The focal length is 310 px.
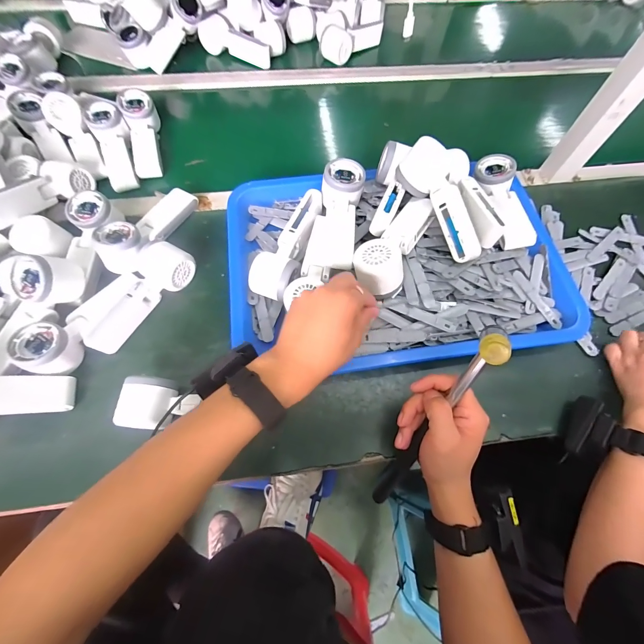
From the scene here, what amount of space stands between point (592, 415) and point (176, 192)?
0.645m

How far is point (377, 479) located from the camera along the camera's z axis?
1004 mm

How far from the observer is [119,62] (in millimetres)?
712

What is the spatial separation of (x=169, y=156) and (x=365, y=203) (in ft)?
1.330

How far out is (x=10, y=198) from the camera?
16.33 inches

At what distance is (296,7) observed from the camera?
701 millimetres

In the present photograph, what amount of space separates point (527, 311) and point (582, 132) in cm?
31.0

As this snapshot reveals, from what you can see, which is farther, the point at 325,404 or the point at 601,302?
the point at 601,302

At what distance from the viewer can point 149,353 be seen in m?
0.414

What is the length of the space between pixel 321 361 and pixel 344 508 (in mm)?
923

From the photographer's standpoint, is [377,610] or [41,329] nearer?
[41,329]

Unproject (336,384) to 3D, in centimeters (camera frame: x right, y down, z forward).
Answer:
(1.9, 8.1, 39.9)

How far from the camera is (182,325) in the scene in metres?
0.434

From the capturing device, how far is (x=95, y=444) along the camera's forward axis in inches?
16.08

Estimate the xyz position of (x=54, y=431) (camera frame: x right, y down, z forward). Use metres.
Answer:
(-0.342, 0.140, 0.394)

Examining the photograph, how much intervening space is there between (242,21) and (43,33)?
1.346 feet

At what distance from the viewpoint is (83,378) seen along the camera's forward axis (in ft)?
1.330

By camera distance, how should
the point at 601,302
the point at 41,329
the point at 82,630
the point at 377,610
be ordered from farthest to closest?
1. the point at 377,610
2. the point at 601,302
3. the point at 41,329
4. the point at 82,630

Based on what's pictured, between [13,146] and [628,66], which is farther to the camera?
[13,146]

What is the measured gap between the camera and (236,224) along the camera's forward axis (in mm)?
466

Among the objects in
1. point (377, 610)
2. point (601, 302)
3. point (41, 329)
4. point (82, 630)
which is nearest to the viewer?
point (82, 630)

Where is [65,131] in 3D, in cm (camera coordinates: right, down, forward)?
(-45.8, -34.0, 55.0)

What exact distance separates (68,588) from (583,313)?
22.69 inches
